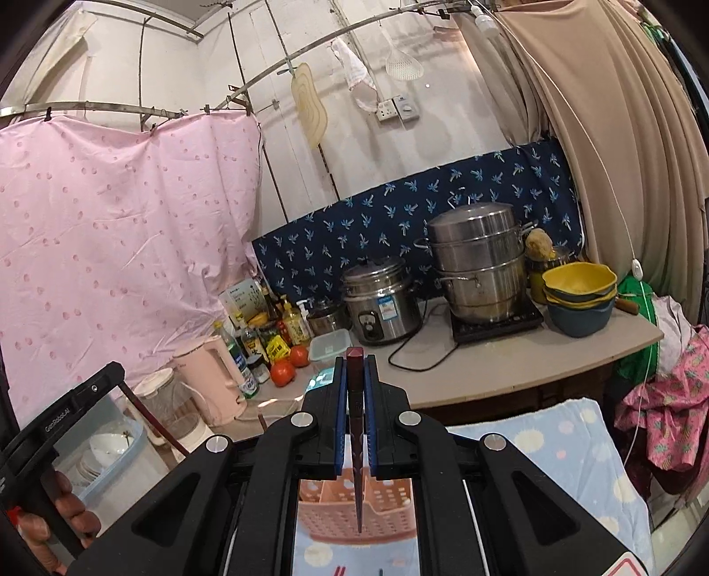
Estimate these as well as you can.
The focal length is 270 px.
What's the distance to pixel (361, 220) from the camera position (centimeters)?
About 108.3 centimeters
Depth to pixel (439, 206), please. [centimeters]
About 98.0 centimeters
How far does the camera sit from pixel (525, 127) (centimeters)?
About 78.5 centimeters
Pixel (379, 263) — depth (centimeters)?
About 92.9 centimeters
